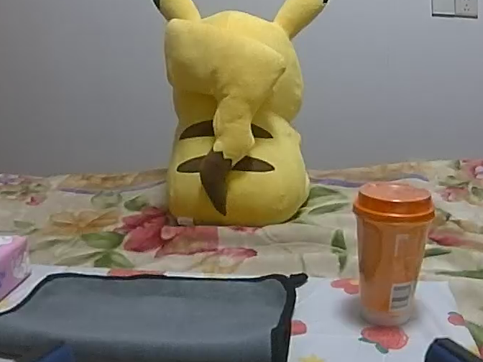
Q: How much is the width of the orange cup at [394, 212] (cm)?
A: Something like 6.5 cm.
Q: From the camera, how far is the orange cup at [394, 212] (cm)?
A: Estimated at 48.9 cm.
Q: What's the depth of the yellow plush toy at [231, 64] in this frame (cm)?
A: Maybe 78.5 cm.
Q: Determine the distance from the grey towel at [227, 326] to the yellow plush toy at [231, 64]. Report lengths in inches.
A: 17.2 in or so.
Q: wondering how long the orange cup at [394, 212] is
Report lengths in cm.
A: It comes to about 14.5 cm.
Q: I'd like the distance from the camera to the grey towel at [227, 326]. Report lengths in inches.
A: That's 20.1 in.
